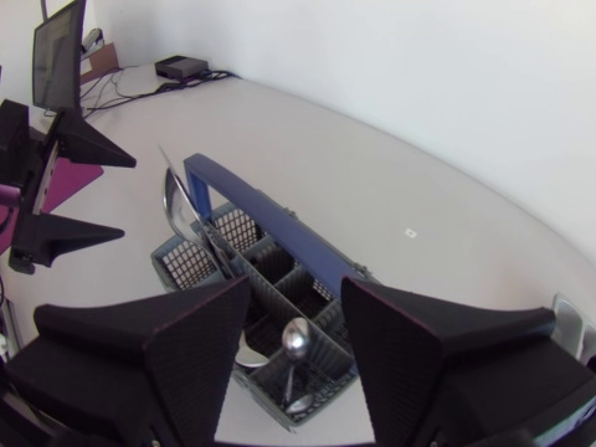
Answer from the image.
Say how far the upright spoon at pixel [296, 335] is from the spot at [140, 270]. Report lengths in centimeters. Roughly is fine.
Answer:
approx 29 cm
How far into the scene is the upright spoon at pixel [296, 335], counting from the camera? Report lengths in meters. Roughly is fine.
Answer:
It's about 0.22 m away.
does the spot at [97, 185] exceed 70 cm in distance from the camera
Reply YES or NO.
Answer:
NO
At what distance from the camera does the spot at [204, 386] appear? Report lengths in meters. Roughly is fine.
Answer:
0.08 m.
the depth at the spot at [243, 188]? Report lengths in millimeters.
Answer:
It's about 191 mm away.
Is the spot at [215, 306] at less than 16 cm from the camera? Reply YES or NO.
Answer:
YES
